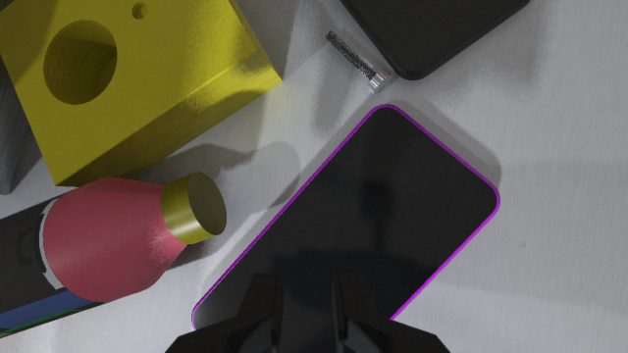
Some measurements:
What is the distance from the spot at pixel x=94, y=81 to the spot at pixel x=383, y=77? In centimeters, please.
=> About 16.2 cm.
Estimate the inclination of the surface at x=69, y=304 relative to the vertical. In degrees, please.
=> About 34 deg.
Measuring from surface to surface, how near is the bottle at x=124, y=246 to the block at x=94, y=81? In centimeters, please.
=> About 0.3 cm.
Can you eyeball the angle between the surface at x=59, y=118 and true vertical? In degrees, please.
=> About 90 deg.
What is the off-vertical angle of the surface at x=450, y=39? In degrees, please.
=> About 90 deg.
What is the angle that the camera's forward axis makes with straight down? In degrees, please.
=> About 12 deg.
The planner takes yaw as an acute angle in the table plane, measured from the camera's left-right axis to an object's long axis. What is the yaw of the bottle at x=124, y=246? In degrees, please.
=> About 19 deg.
